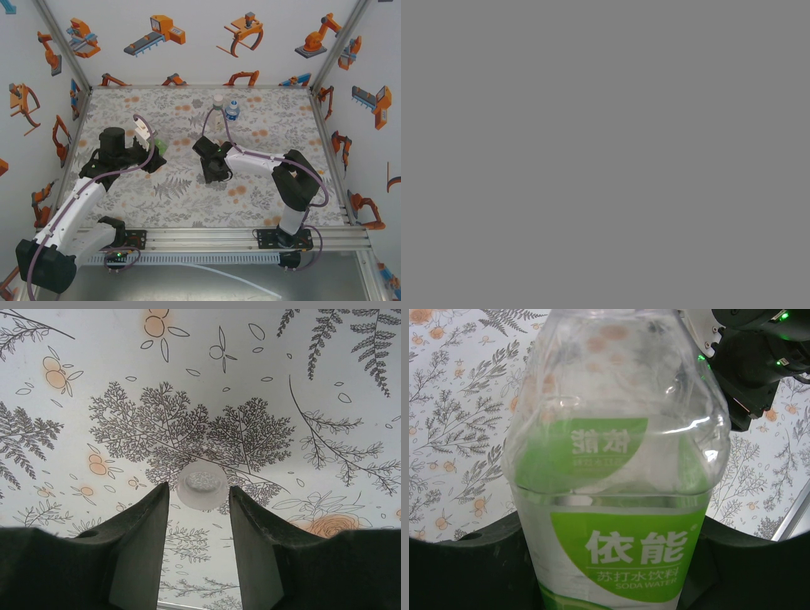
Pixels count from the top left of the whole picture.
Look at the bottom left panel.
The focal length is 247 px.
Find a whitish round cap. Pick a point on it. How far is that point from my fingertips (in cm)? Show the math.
Where the fingertips would meet: at (198, 490), depth: about 14.9 cm
Whitish round cap: at (202, 484), depth: about 16.0 cm
Forward = object depth - fingertip depth = 16.0 - 14.9 = 1.1 cm
Right of the fingertips: about 0.2 cm
Down from the fingertips: about -0.2 cm
Distance = sqrt(forward^2 + right^2 + down^2) = sqrt(1.1^2 + 0.2^2 + (-0.2)^2) = 1.1 cm
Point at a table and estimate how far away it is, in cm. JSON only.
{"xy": [326, 391], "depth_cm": 12.9}
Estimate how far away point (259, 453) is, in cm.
15.3
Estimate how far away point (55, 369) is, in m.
0.129
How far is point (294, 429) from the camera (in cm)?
14.3
